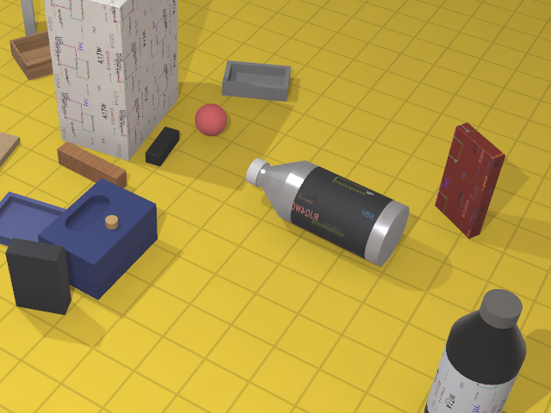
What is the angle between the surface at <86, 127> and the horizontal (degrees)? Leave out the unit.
90
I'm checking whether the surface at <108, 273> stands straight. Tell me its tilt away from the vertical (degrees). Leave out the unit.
0
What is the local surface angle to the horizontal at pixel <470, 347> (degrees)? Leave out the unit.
61
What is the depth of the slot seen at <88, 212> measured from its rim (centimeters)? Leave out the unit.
1
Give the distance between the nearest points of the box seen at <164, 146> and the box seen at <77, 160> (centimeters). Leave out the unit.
4
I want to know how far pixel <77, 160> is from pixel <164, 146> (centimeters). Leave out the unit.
10
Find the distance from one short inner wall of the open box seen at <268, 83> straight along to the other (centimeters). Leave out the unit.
7
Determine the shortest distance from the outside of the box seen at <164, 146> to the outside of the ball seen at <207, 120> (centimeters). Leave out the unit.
2
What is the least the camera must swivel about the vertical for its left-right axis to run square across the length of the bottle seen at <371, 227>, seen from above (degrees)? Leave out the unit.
62
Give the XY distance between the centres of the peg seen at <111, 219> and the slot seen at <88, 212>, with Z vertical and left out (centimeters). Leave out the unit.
3
